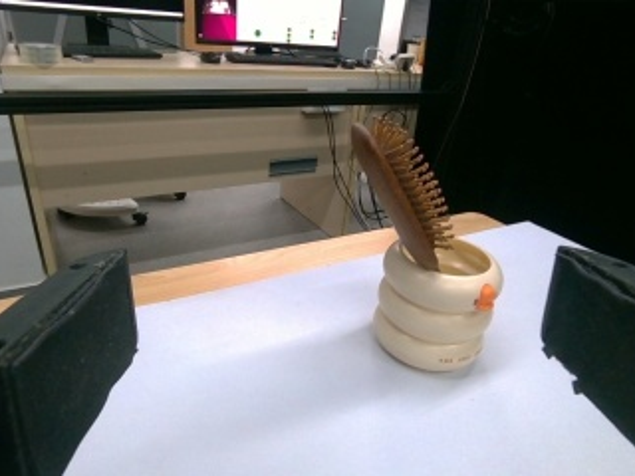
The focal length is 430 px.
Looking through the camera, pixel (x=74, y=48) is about 1407 millimeters away.
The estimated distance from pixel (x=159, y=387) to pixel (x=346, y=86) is 1461 millimeters.
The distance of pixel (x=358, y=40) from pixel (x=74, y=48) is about 4050 millimeters.
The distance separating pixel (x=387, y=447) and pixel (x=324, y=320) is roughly 154 millimeters.
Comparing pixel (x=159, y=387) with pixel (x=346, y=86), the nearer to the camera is pixel (x=159, y=387).
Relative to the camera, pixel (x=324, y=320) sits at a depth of 450 millimeters.
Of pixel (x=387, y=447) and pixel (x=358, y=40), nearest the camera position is pixel (x=387, y=447).
